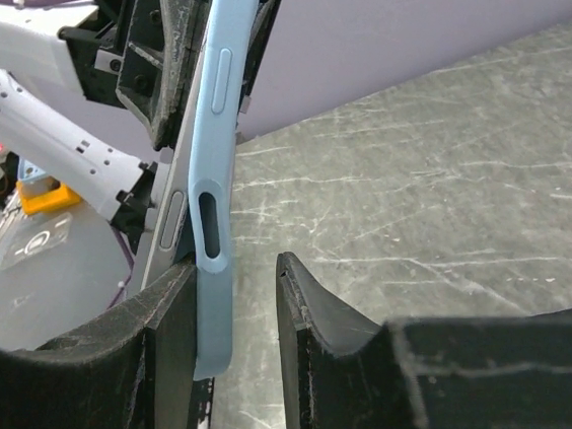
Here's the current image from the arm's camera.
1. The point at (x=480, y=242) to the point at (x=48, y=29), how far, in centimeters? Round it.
42 centimetres
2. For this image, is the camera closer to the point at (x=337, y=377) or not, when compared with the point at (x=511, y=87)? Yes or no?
yes
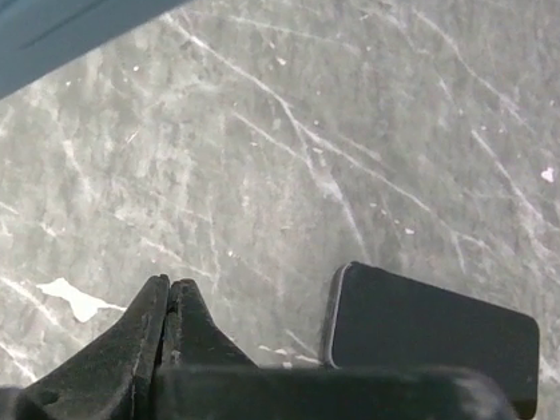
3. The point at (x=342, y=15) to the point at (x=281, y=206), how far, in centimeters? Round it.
16 centimetres
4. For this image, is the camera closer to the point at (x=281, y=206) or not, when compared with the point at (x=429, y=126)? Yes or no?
yes
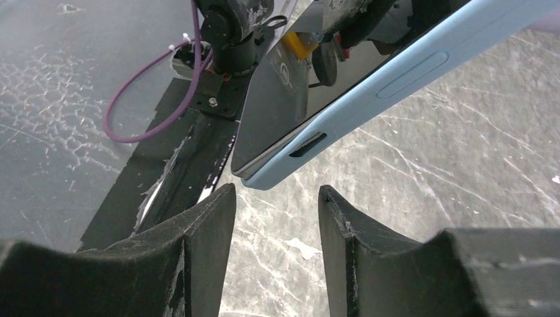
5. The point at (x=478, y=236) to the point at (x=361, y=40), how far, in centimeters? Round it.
7 centimetres
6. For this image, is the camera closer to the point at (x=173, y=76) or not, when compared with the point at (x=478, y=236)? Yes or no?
no
